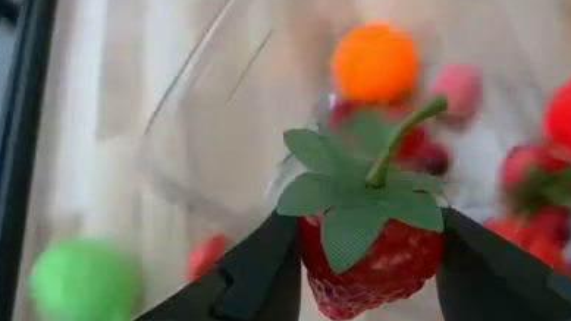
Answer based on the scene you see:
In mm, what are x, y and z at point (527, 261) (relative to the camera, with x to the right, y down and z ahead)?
(40, 17, 75)

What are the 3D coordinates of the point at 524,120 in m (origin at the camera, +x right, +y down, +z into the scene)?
(0.140, -0.023, 0.267)

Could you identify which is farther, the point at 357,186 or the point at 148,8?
the point at 148,8

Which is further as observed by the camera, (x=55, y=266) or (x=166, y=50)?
(x=166, y=50)

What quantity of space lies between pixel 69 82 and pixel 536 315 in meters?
0.417

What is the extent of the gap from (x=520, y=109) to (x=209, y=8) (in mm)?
254

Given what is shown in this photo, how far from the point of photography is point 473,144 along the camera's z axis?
27.1 centimetres

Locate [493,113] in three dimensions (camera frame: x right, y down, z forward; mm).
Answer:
(125, -28, 275)

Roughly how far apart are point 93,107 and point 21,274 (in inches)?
5.20

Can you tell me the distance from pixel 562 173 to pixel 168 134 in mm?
256

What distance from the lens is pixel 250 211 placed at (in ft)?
0.992

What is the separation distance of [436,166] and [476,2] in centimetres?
13.5

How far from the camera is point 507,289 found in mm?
67

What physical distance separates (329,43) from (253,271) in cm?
28.5

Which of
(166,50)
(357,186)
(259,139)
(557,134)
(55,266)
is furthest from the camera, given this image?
(166,50)

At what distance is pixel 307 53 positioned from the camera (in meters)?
0.341

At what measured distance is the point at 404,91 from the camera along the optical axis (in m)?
0.279

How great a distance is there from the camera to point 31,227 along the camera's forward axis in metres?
0.355

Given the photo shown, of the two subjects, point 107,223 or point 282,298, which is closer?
point 282,298

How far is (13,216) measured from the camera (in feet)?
1.159

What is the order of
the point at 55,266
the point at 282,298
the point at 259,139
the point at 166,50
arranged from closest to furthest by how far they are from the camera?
1. the point at 282,298
2. the point at 55,266
3. the point at 259,139
4. the point at 166,50

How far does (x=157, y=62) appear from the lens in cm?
38.6

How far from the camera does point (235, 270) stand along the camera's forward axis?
75 millimetres
